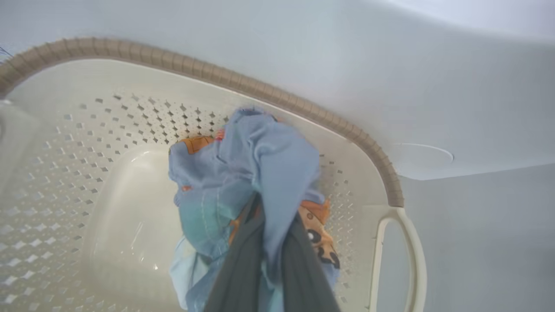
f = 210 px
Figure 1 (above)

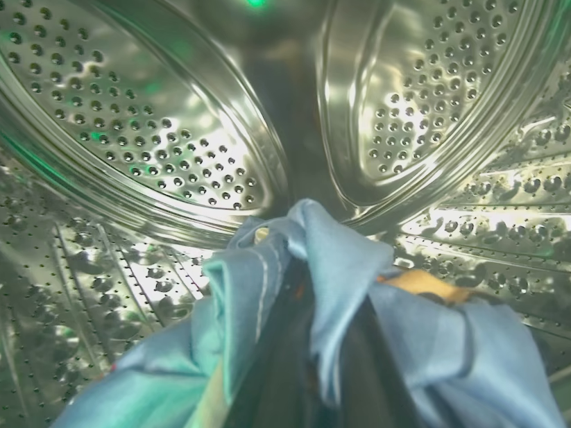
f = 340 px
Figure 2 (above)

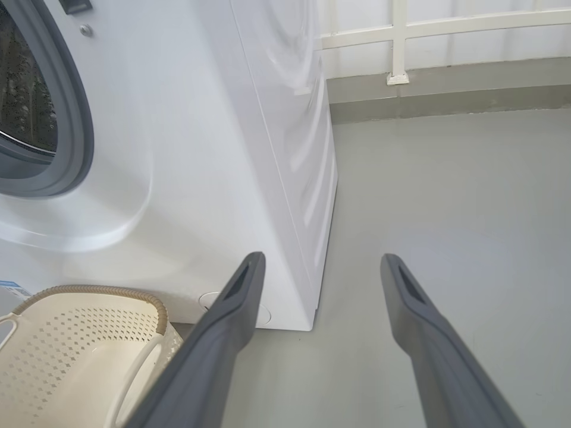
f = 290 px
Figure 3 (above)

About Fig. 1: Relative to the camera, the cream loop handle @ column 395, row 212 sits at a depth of 6.3 inches.
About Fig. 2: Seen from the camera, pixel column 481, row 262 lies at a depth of 10.5 inches.
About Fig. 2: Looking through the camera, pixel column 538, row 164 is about 9.9 inches away.
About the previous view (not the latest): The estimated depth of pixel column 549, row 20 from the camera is 9.4 inches.
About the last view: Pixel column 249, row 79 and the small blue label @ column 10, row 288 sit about 24.8 inches from each other.
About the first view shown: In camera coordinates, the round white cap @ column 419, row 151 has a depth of 9.3 inches.
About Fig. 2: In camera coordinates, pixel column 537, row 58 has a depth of 10.0 inches.
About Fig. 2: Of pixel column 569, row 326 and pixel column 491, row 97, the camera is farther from pixel column 491, row 97.
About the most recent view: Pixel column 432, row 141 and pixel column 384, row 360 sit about 23.6 inches from each other.
